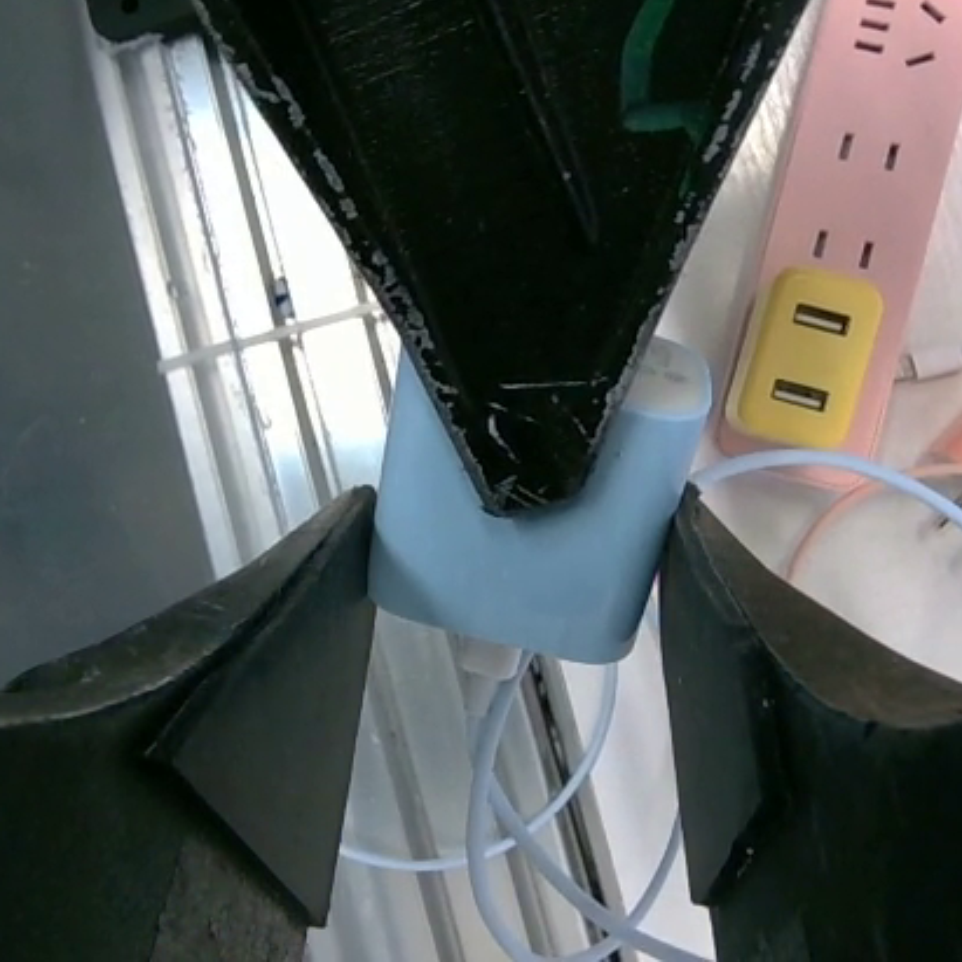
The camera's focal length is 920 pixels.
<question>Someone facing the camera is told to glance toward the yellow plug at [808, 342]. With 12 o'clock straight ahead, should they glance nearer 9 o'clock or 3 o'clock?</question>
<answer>9 o'clock</answer>
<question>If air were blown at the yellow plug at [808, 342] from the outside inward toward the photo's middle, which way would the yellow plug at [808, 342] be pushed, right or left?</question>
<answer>left</answer>
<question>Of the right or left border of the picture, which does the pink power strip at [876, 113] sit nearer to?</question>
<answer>right</answer>
